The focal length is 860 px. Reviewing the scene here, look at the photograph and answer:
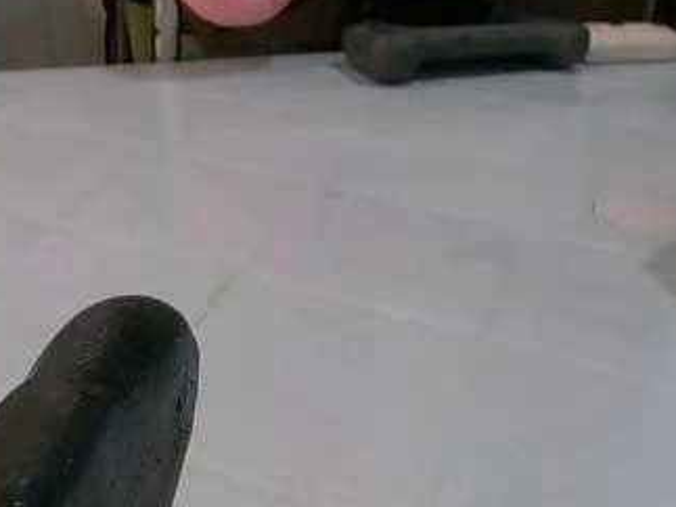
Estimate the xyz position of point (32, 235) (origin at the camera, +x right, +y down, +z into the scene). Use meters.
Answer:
(-0.137, -0.007, 0.396)

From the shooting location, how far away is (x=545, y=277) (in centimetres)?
36.8

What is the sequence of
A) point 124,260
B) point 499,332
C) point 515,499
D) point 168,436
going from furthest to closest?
point 124,260, point 499,332, point 515,499, point 168,436

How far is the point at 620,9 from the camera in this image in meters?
0.870

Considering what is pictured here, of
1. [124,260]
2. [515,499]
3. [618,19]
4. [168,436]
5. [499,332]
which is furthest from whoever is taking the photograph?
[618,19]

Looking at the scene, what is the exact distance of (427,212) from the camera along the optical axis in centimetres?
43.1

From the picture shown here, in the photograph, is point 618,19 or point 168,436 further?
point 618,19

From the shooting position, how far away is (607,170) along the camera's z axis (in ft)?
1.616

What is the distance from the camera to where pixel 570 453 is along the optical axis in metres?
0.258

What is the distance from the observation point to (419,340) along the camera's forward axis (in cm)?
31.9

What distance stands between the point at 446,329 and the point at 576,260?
9.3 cm

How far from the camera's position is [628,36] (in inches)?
29.62

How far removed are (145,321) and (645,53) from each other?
2.446 feet

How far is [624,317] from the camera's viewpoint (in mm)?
336

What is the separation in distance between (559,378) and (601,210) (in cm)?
16.9

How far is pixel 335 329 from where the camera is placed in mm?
324

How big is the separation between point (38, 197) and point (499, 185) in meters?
0.239

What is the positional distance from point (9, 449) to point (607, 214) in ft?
1.319

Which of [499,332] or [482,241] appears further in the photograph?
[482,241]

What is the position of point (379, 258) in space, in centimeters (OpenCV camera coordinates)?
(1.9, 0.3, 38.2)

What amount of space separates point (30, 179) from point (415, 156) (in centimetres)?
21.2

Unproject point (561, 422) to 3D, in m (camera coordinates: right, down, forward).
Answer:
(0.074, 0.056, 0.273)
